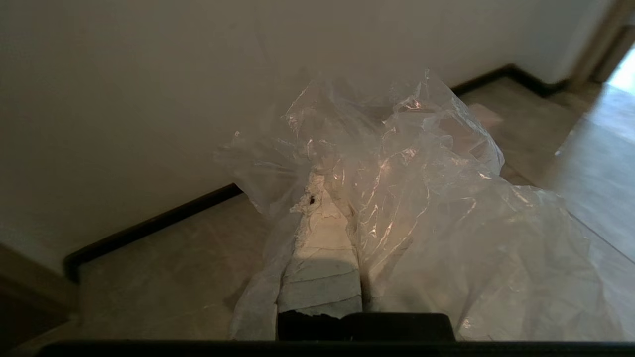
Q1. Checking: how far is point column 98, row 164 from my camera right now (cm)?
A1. around 67.7 centimeters

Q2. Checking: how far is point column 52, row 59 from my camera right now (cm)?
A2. around 50.0 centimeters

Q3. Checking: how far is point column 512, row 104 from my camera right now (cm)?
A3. around 119.9 centimeters

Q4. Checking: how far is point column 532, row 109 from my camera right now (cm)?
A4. around 117.3 centimeters

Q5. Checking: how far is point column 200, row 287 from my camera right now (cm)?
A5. around 82.6 centimeters

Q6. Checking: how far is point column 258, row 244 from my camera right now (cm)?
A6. around 89.4 centimeters

